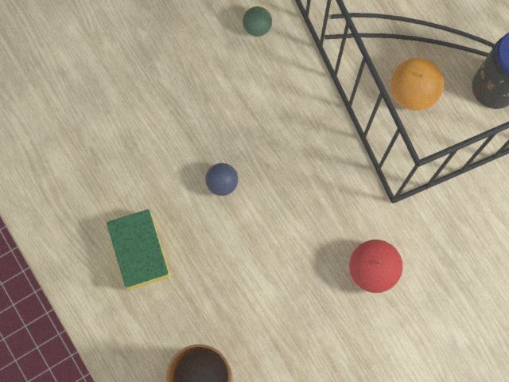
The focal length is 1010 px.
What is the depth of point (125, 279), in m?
1.261
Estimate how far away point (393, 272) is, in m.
1.242
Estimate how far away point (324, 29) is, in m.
1.286
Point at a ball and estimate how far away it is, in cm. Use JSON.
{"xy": [221, 179], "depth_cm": 128.1}
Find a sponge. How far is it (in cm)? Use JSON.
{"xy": [137, 249], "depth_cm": 126.9}
